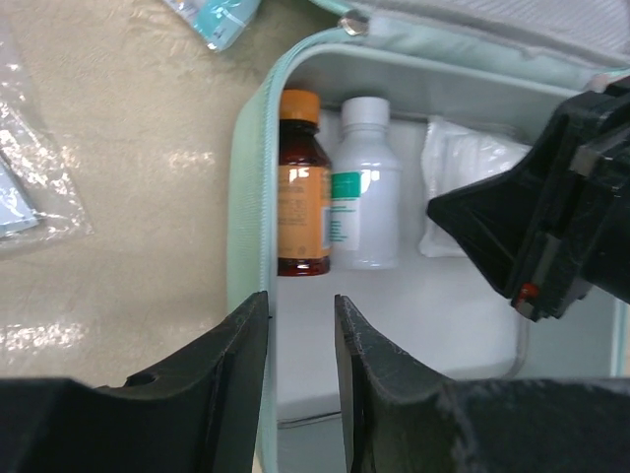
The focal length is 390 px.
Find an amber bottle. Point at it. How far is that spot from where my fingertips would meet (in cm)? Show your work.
Where the fingertips would meet: at (300, 303), depth ≈ 14.8 cm
Amber bottle: at (300, 197), depth ≈ 19.8 cm
Forward = object depth - fingertip depth = 19.8 - 14.8 = 5.0 cm
Right of the fingertips ≈ -0.2 cm
Down from the fingertips ≈ -4.6 cm
Total distance = √(forward² + right² + down²) = √(5.0² + (-0.2)² + (-4.6)²) = 6.8 cm
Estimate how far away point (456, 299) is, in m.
0.30
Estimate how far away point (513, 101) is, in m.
0.24
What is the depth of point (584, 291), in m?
0.17
